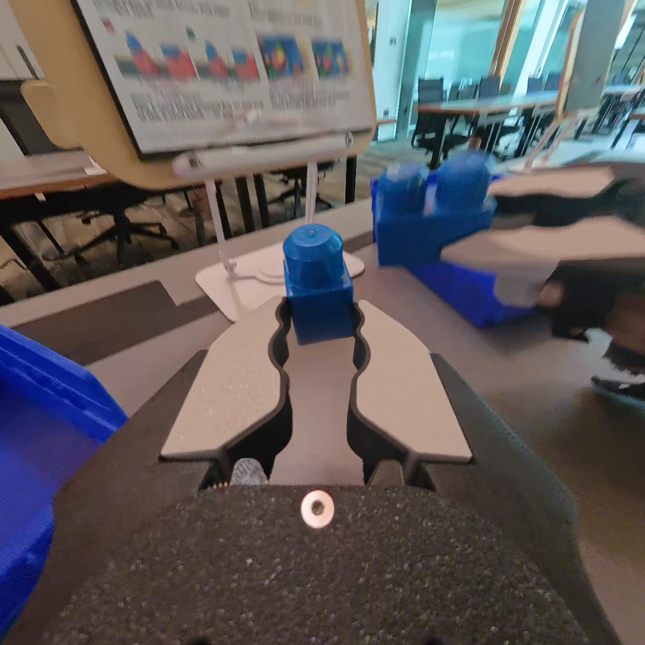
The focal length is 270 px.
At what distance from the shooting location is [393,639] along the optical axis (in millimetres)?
36

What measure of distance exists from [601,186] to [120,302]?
489 mm

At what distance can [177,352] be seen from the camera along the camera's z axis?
11.73 inches

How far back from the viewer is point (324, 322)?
5.50 inches

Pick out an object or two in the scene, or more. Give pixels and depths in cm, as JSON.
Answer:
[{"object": "blue one-stud block", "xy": [315, 286], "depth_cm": 12.4}, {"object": "white stand", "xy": [265, 265], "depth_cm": 41.8}, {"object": "grey table", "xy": [436, 335], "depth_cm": 31.0}, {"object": "two-stud block", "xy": [432, 212], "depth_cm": 15.3}]

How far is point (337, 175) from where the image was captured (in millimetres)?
3747

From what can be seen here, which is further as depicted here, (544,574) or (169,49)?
(169,49)

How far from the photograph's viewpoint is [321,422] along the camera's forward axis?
23.1 cm

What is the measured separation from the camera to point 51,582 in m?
0.043

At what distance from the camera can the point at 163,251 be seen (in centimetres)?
206.4

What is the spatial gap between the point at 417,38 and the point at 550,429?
7054 mm

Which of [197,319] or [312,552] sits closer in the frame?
[312,552]

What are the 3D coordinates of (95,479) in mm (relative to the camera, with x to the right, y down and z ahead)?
(-47, 33, 56)

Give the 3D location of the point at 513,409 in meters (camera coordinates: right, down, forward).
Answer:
(0.166, 0.076, 0.236)

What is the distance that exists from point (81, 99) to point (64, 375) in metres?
0.218

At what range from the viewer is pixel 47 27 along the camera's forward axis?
196 mm

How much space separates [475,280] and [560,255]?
0.529ft

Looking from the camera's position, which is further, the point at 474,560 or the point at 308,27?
the point at 308,27
